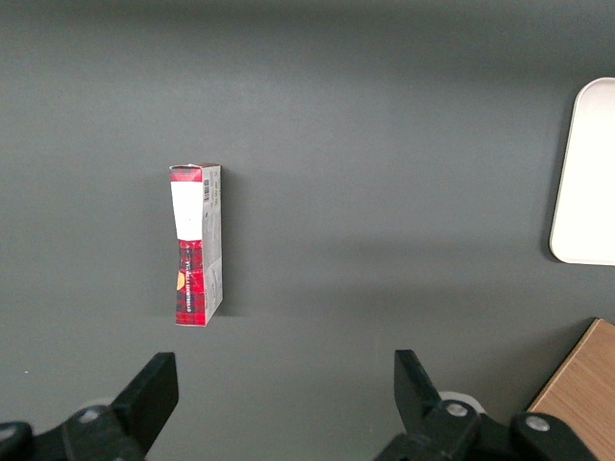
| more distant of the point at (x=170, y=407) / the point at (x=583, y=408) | The point at (x=583, y=408) |
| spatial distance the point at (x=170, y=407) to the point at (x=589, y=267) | 0.63 m |
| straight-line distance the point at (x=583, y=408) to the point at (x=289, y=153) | 0.55 m |
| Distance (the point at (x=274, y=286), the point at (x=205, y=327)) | 0.13 m |
